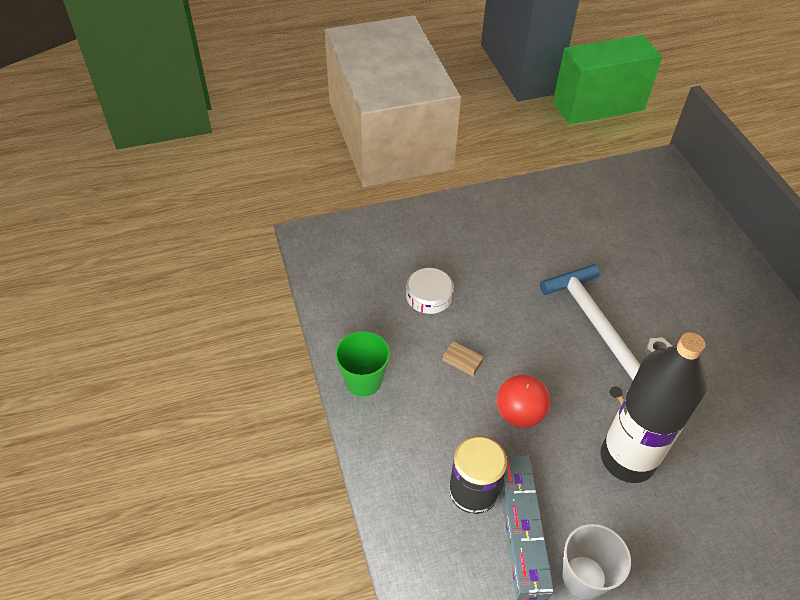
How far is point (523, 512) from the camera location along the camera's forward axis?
42.58 inches

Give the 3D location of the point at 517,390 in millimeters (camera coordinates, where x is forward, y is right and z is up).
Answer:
(1164, 181, -139)

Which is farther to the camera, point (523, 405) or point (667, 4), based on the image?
point (667, 4)

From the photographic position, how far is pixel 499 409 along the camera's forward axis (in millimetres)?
1187

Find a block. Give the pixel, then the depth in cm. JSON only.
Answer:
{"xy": [463, 358], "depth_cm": 126.7}

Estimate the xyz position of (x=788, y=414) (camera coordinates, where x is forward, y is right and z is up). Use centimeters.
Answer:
(123.3, 63.4, -18.7)

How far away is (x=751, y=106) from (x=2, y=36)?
107.55 inches

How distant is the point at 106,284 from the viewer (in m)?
2.179

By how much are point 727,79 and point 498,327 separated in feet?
6.711

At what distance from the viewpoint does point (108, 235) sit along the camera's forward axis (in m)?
2.298

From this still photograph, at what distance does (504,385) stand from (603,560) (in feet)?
0.951

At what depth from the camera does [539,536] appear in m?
1.060

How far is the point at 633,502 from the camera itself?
113.4 centimetres

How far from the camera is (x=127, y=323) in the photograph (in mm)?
2095

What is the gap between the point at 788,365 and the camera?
1.292 m

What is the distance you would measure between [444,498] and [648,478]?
315 millimetres

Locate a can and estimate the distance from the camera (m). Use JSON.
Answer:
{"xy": [477, 474], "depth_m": 1.039}

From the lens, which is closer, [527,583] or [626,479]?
[527,583]

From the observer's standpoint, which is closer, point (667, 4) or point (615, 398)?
point (615, 398)
